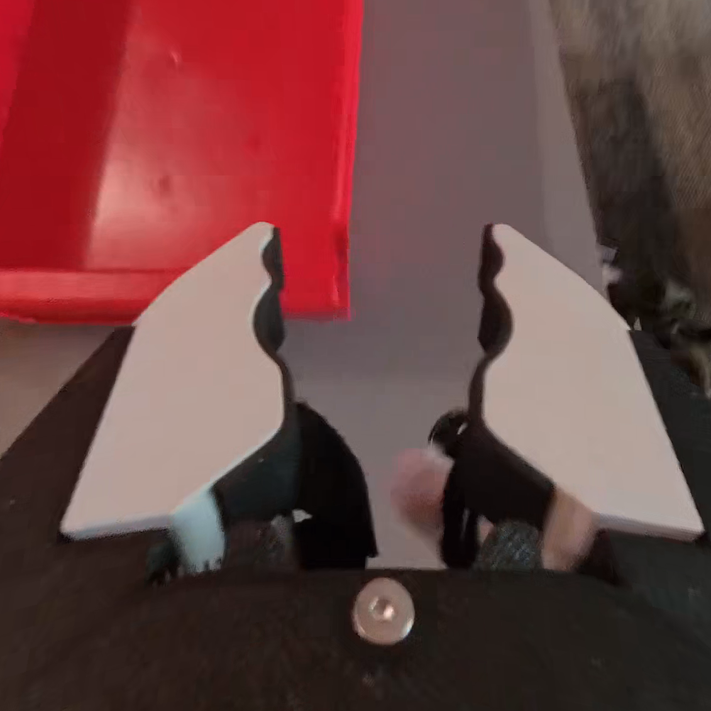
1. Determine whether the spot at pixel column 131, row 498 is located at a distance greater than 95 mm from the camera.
no
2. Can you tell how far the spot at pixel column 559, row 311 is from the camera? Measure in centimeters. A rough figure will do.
9
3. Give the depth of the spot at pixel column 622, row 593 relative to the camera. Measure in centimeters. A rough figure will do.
6
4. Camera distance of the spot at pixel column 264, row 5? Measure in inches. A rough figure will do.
10
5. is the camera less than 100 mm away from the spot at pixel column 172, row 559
yes
